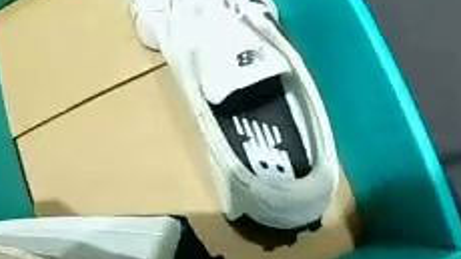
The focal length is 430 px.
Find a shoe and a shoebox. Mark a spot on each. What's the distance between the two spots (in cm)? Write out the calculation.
Shoe: pixel (205, 11), depth ≈ 26.2 cm
Shoebox: pixel (41, 111), depth ≈ 34.6 cm
Difference in the image plane ≈ 17.0 cm
Depth difference = 34.6 − 26.2 = 8.4 cm
Straight-line distance = √(difference in the image plane² + depth difference²) = √(17.0² + 8.4²) = 19.0 cm
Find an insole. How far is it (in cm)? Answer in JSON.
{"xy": [259, 125], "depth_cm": 31.0}
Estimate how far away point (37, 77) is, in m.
0.346
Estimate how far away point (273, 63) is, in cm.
25.0
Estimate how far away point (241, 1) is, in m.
0.267
